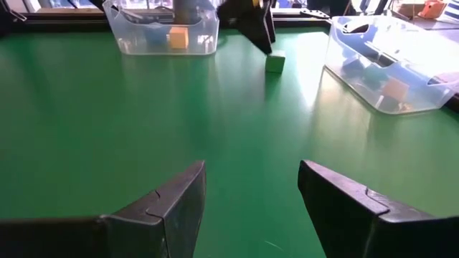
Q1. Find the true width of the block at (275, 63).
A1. 3 centimeters

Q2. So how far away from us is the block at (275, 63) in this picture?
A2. 42 centimeters

